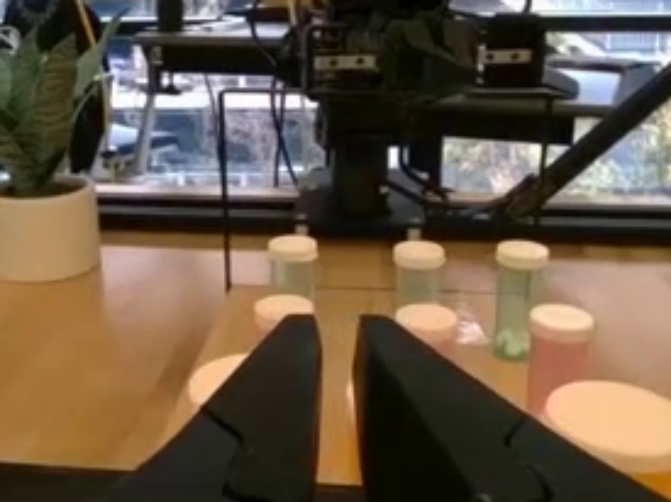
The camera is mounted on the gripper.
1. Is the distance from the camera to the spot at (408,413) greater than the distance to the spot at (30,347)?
No.
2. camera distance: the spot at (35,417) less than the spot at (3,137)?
Yes.
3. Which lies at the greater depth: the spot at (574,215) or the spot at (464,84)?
The spot at (574,215) sits farther back.
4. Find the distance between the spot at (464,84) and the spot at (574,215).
Straight line: 30.1 centimeters.
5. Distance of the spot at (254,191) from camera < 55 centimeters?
No.
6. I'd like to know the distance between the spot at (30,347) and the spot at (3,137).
They're about 19.0 centimeters apart.
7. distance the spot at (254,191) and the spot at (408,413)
Best guess: 79.1 centimeters.
